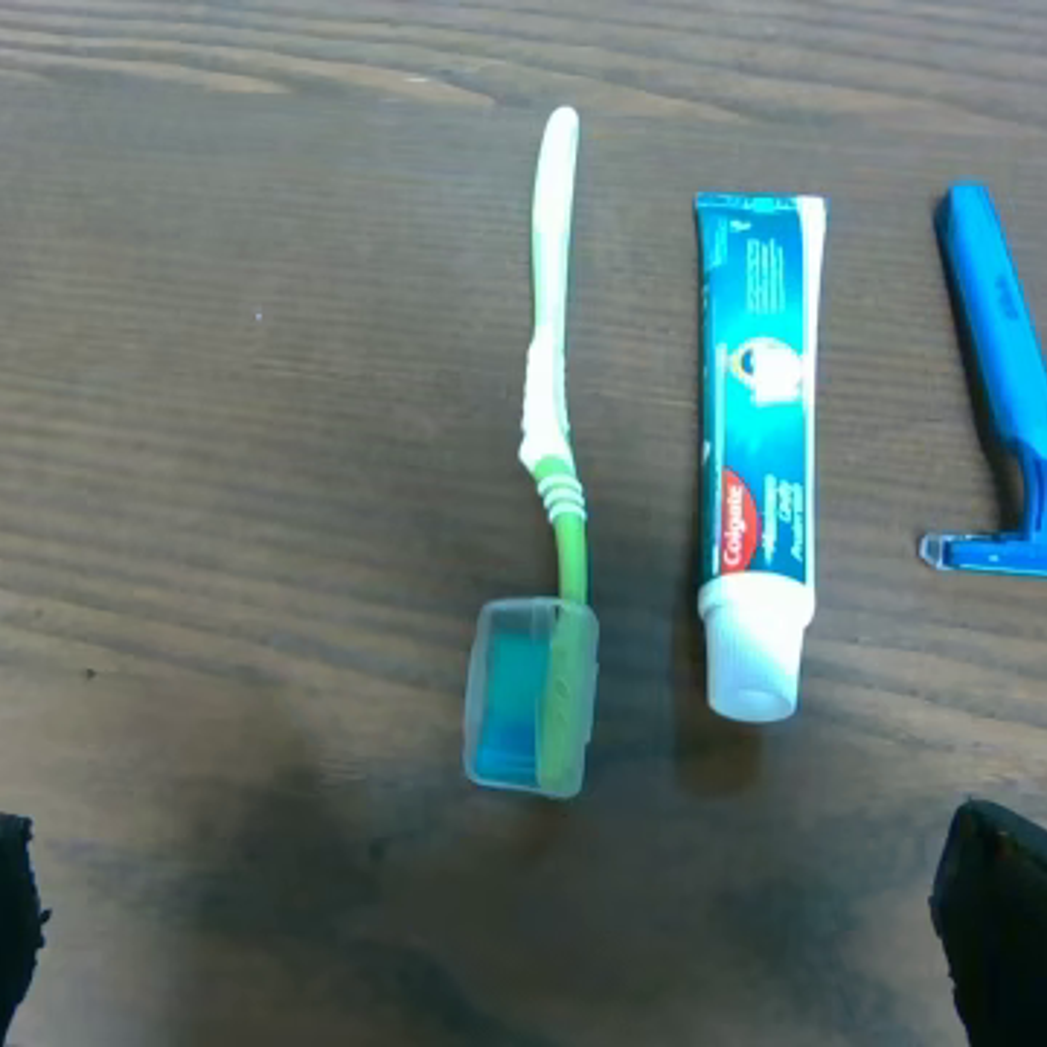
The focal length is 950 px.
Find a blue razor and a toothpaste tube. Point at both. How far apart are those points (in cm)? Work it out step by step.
Blue razor: at (1036, 551), depth ≈ 19.3 cm
Toothpaste tube: at (760, 231), depth ≈ 23.3 cm
Difference in the image plane ≈ 9.0 cm
Depth difference = 23.3 − 19.3 = 4.0 cm
Straight-line distance = √(difference in the image plane² + depth difference²) = √(9.0² + 4.0²) = 9.8 cm
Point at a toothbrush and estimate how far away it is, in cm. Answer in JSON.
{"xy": [548, 455], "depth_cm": 21.2}
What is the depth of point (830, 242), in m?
0.246
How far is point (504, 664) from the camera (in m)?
0.181
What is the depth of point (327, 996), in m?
0.164
